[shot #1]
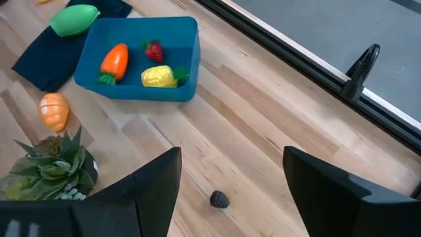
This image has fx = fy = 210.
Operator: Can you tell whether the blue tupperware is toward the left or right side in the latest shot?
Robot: Left
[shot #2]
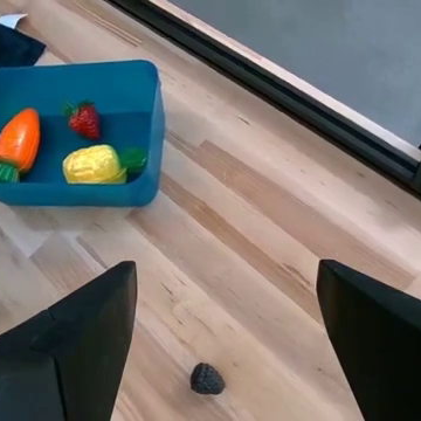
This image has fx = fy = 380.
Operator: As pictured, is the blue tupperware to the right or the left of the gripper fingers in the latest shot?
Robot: Left
